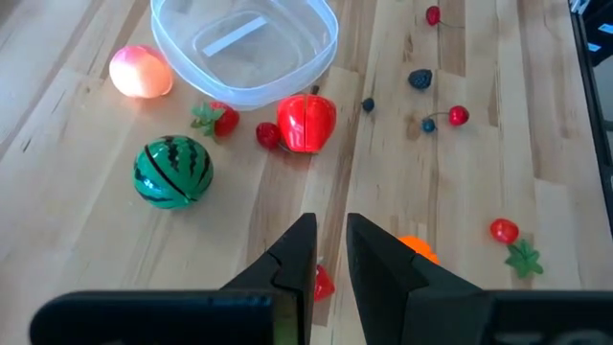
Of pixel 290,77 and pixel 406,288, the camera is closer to pixel 406,288.
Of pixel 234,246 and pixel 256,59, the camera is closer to pixel 234,246.
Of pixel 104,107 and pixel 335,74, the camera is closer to pixel 104,107.
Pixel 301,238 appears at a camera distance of 8.3 centimeters.
